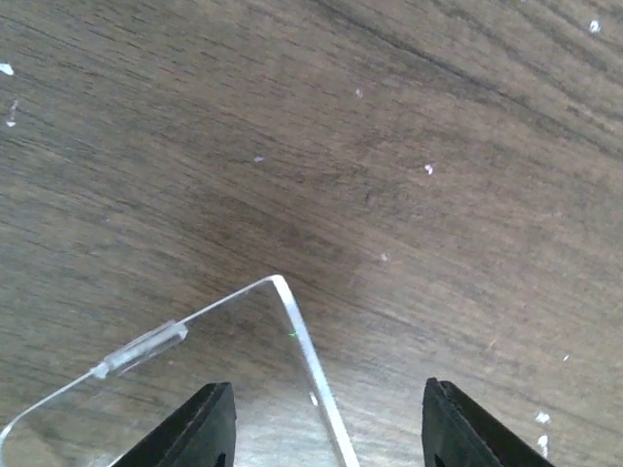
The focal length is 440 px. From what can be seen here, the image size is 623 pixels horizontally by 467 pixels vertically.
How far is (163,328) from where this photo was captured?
0.388 ft

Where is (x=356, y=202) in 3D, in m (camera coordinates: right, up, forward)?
(0.013, 0.009, 0.126)

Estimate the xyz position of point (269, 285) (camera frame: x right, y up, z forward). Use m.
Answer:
(-0.012, -0.015, 0.123)

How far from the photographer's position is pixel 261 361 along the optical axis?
12.4 centimetres

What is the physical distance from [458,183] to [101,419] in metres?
0.122

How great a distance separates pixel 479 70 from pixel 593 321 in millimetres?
92

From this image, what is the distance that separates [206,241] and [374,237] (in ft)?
0.157

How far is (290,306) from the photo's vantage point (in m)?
0.124

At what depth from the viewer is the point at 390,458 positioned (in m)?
0.132

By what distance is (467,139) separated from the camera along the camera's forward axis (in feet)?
0.430

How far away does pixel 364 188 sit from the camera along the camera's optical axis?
0.127m

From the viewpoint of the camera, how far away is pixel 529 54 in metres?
0.133

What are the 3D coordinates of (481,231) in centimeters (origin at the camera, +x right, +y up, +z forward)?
(5.3, 0.1, 13.3)

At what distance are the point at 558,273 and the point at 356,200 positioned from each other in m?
0.073

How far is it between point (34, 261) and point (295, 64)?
86 mm

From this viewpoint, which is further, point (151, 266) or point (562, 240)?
point (562, 240)

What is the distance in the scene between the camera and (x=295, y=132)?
12.3 cm

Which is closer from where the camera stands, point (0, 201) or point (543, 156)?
point (0, 201)

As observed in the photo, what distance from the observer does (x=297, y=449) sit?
12.6 cm

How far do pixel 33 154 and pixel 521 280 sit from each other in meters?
0.144
